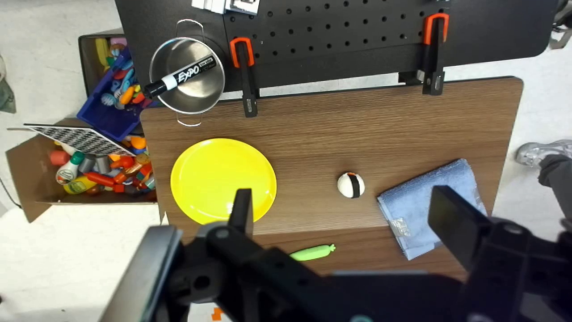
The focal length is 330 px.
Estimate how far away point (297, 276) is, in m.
0.087
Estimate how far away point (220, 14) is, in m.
0.441
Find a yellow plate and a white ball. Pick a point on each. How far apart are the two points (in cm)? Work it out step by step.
Yellow plate: pixel (221, 166), depth ≈ 58.4 cm
White ball: pixel (350, 181), depth ≈ 57.6 cm
Offset across the image ≈ 23.0 cm
Depth offset = 58.4 - 57.6 = 0.8 cm
Total distance = √(offset across the image² + depth offset²) = √(23.0² + 0.8²) = 23.0 cm
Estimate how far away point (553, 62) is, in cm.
126.1
